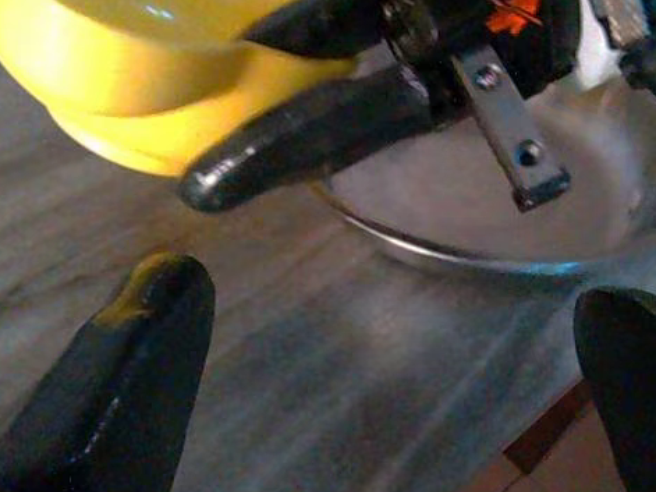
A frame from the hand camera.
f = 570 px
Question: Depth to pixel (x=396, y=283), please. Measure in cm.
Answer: Pixel (x=396, y=283) sits about 18.6cm away.

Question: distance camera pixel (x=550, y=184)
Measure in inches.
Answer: It's about 5.6in away.

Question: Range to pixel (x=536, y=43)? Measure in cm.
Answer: It's about 14.7cm away.

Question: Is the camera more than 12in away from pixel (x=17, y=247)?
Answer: No.

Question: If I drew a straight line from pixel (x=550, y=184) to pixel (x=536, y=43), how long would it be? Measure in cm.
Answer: Around 3.8cm, point to point.

